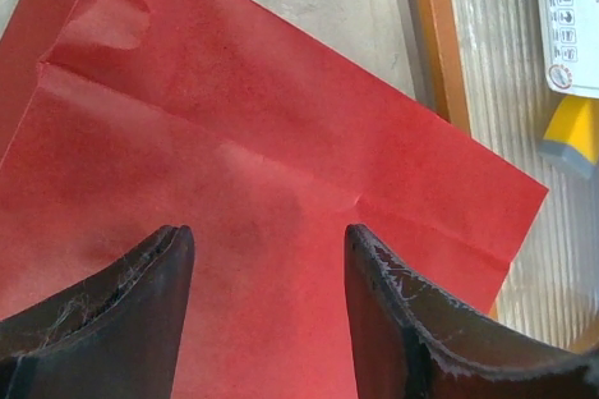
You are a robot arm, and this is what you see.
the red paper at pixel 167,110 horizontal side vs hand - Left
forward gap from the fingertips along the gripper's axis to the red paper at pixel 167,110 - 3.4cm
